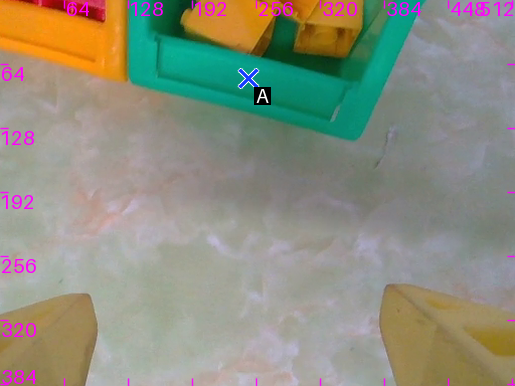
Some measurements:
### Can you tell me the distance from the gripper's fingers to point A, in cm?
about 12.0cm

